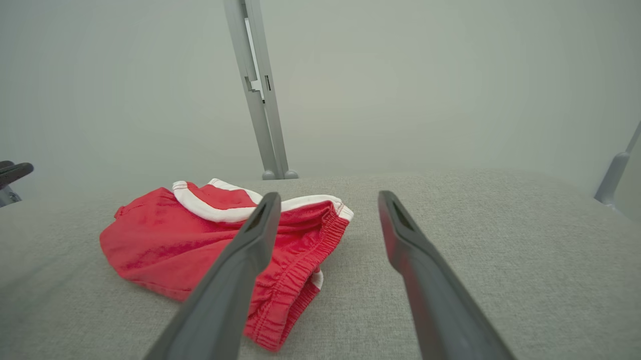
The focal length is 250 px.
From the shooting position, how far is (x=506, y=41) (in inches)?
20.81

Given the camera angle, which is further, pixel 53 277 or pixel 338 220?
pixel 53 277

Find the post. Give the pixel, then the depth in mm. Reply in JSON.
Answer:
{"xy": [258, 90], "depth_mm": 625}

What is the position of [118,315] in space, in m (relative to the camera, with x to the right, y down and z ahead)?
(-0.174, 0.117, 0.206)

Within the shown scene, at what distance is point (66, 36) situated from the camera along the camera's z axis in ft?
1.937

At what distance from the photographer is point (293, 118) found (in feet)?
2.117

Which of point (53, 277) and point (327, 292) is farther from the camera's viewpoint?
point (53, 277)

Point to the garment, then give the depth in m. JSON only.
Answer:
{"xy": [170, 240], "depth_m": 0.222}

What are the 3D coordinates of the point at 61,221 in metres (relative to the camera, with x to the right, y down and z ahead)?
(-0.390, 0.062, 0.355)

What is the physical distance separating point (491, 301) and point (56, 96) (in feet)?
3.479

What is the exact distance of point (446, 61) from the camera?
0.555 m

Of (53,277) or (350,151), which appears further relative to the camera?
(350,151)

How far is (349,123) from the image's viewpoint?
2.098 feet

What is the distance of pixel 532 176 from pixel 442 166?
1.073ft

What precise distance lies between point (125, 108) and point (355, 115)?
634 millimetres

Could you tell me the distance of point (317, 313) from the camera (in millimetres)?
195

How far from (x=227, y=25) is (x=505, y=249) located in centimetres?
66.3

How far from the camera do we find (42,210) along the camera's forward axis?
39.9cm

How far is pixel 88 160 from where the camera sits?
2.514 ft
